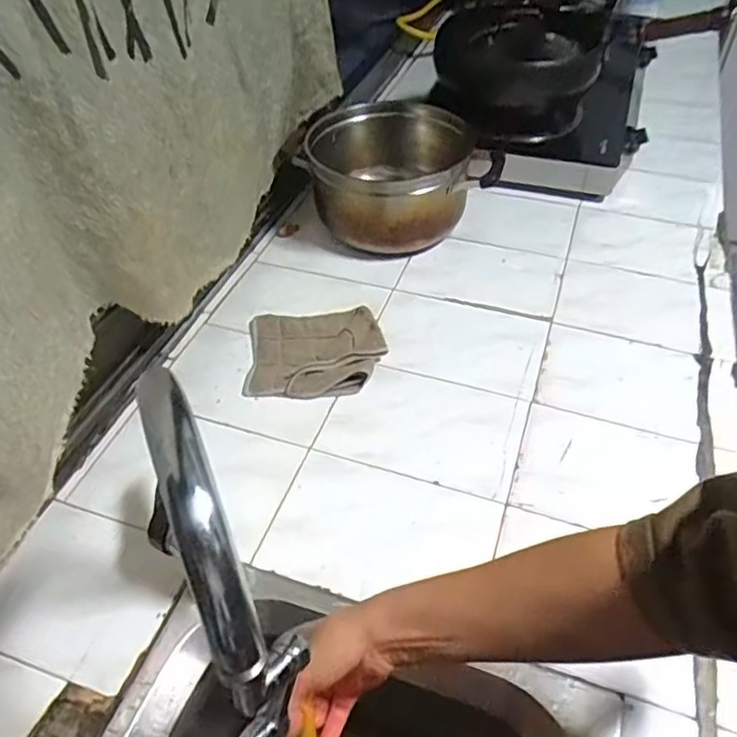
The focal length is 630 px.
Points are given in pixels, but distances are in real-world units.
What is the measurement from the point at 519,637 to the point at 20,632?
45.7 centimetres

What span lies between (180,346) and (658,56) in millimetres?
1093

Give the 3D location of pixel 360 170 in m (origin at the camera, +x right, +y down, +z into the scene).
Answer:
(-0.014, -0.331, 1.057)

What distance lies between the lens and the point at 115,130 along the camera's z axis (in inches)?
22.98

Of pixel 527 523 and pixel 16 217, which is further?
pixel 527 523

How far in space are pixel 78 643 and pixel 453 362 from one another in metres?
0.499

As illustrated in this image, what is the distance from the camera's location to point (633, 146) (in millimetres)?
1067

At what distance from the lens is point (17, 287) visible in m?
0.574

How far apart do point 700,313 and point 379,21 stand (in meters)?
0.954

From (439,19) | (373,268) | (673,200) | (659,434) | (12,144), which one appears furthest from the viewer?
(439,19)

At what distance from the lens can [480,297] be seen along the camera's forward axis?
2.875 feet

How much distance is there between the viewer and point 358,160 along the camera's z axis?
1031 millimetres

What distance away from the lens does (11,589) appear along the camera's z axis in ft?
2.001

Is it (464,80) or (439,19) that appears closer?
(464,80)

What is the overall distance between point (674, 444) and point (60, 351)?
666 mm

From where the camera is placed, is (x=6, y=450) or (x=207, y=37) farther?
(x=207, y=37)

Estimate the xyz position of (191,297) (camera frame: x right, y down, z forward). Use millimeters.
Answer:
(-218, -87, 777)

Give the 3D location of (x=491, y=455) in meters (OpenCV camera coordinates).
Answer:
(0.136, 0.096, 0.700)

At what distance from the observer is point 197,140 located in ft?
2.414

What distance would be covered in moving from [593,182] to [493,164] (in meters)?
0.200

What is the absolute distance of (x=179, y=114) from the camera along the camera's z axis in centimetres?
69.3

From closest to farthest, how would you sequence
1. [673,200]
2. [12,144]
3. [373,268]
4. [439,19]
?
[12,144]
[373,268]
[673,200]
[439,19]

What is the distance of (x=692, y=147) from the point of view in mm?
1128
